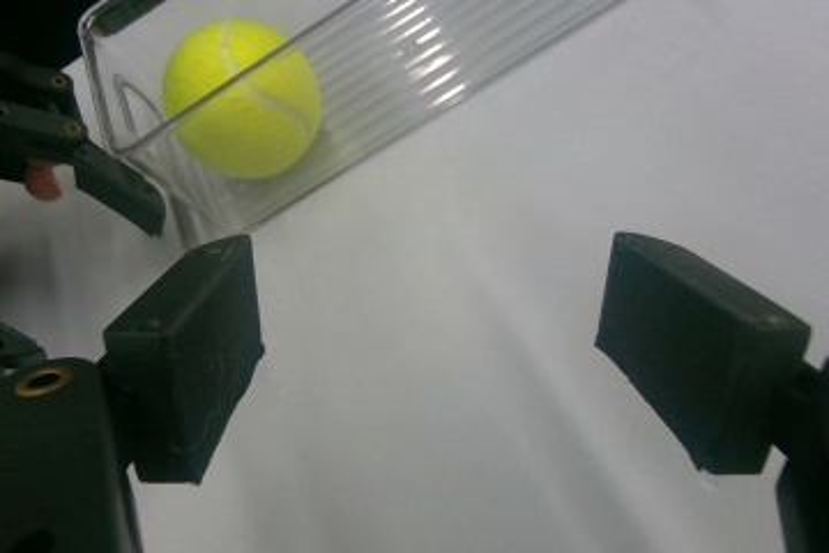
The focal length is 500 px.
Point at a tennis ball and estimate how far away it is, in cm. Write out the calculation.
Pixel: (247, 132)
Edge pixels: (208, 165), (275, 31)
Size in the image = √((275 - 208)² + (165 - 31)²) = 150 px
Physical size ≈ 6.3 cm
Depth = focal length × physical size / size in the image = 500 × 6.3 / 150 = 21.0 cm
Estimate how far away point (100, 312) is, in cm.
25.6
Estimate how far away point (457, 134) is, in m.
0.23
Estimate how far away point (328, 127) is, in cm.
25.2
